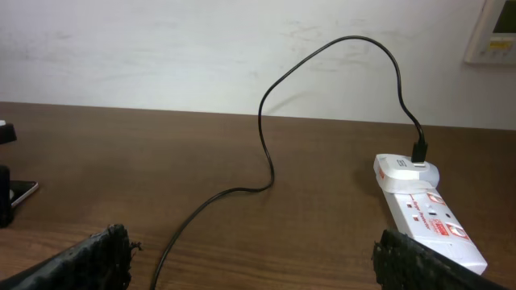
Is the phone positioned to the left or right of the gripper in this frame? left
Depth of the phone from the viewer? A rough figure will do. approximately 379 millimetres
